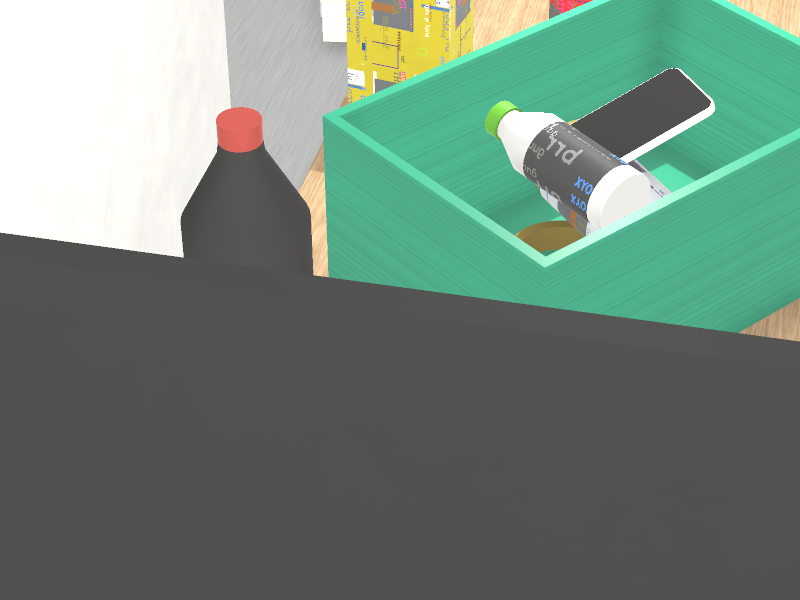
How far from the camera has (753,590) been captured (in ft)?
3.198

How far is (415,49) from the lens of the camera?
1755 mm

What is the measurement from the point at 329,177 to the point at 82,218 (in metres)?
0.741

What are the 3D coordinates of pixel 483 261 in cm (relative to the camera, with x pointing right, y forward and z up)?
(6.1, 143.5, 2.8)

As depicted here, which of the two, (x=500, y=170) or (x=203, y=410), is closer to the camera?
(x=203, y=410)

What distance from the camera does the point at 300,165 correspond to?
9.435ft

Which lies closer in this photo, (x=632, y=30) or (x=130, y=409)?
(x=130, y=409)

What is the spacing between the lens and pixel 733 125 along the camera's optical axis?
1.720 m

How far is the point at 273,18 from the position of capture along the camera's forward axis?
10.578 feet

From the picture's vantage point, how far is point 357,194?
154.1cm

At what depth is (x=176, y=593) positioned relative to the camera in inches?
42.39

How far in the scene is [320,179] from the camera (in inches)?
69.62

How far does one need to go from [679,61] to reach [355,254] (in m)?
0.373

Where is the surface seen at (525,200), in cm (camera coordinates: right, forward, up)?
(11.2, 173.4, 8.8)

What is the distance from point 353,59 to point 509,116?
10.76 inches

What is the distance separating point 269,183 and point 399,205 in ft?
0.761

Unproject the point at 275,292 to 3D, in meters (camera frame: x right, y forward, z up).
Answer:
(-0.060, 0.934, 0.004)

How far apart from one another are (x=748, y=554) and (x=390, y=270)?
631 mm

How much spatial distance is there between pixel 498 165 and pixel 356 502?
0.731 m

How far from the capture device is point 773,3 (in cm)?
202.1

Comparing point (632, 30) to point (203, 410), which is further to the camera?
point (632, 30)
